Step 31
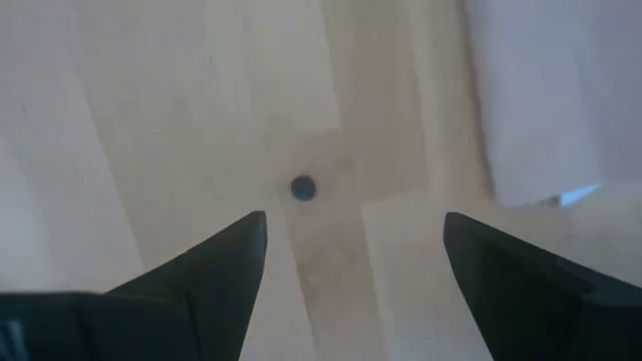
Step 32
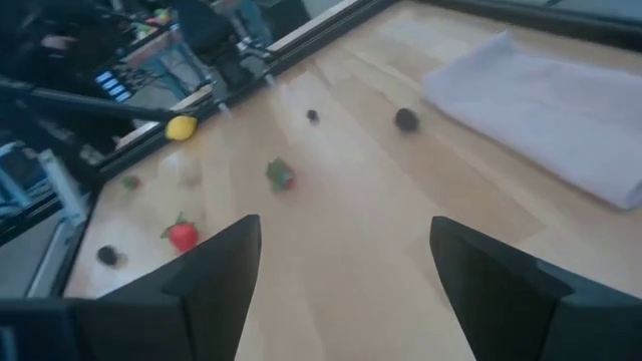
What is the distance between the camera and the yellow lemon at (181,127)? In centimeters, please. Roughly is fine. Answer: 62
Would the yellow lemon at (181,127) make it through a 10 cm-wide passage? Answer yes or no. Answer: Yes
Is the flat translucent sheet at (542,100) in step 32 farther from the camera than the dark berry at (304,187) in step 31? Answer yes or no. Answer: Yes
